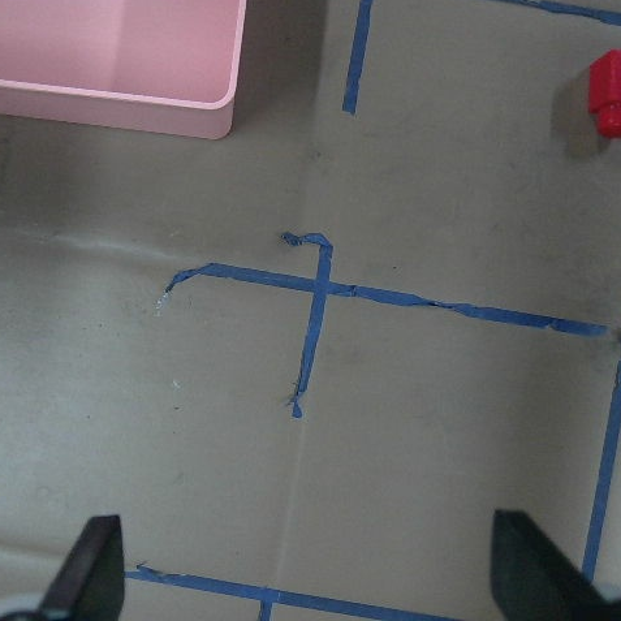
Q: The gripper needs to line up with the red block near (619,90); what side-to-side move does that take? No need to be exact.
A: Something like 24 cm to the right.
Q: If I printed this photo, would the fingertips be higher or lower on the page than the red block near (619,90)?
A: In the photo, the fingertips appear lower than the red block near (619,90).
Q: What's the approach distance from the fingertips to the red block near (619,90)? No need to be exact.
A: 29 cm or so.
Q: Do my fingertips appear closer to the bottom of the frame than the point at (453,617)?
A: No.
